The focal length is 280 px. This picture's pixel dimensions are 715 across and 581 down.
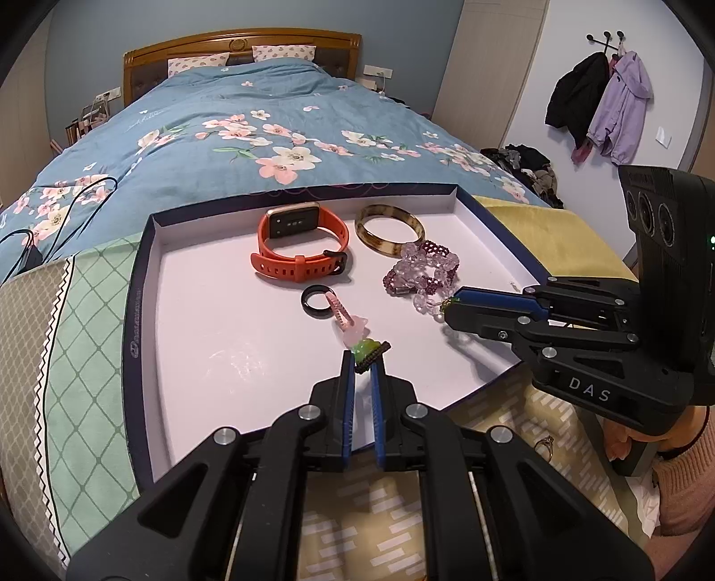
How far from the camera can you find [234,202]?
0.19 m

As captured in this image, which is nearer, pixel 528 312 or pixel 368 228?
pixel 528 312

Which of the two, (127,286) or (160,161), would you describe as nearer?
(127,286)

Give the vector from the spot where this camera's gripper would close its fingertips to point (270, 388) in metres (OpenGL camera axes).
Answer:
(-0.047, -0.017, -0.001)

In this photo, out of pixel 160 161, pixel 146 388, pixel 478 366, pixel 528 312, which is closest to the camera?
pixel 146 388

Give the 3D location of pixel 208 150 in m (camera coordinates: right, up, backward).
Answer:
(-0.272, 0.246, -0.393)

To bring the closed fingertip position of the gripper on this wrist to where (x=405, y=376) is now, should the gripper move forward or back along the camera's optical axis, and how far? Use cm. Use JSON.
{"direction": "forward", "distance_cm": 2.0}

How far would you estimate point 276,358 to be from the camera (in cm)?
14.3

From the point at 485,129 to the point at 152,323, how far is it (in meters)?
2.31

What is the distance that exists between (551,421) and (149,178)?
58.3 cm

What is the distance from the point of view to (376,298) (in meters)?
0.18

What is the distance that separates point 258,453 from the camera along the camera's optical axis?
6.6 cm

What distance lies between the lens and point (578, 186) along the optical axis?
3.880ft

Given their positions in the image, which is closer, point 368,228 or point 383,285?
point 383,285

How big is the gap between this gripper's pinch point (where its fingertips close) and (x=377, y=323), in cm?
4.5

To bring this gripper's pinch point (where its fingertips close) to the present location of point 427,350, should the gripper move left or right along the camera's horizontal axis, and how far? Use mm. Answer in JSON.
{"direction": "right", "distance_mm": 42}

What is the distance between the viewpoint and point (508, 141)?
1.58 m

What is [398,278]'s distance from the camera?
19.2 centimetres

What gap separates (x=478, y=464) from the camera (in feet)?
0.21

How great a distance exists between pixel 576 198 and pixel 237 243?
1.80m

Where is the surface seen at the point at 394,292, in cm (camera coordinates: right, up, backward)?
(2.3, -0.3, -19.0)

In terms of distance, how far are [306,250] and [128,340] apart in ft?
0.46

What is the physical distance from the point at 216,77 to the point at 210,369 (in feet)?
5.99

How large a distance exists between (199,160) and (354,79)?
6.556ft

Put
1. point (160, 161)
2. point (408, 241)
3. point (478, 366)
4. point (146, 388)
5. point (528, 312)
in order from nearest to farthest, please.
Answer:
point (146, 388), point (528, 312), point (478, 366), point (408, 241), point (160, 161)

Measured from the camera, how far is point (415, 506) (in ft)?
0.33

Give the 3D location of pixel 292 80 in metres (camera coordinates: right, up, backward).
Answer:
(-0.398, 1.201, -1.221)
